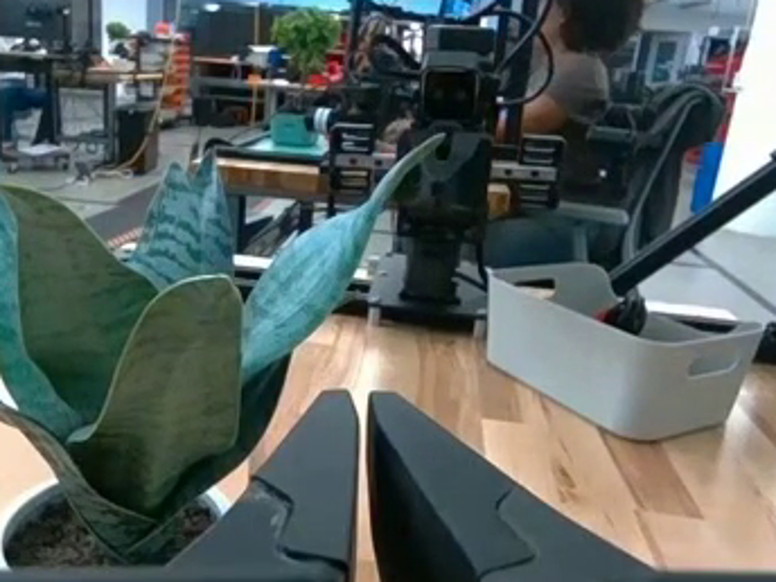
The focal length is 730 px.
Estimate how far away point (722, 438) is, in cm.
57.0
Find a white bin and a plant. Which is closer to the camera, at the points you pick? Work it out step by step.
White bin: pixel (650, 384), depth: about 53.6 cm
Plant: pixel (138, 355), depth: about 19.7 cm
Comparison: 19.7 < 53.6
Closer to the camera: plant
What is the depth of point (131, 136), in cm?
542.9
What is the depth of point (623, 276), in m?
0.726
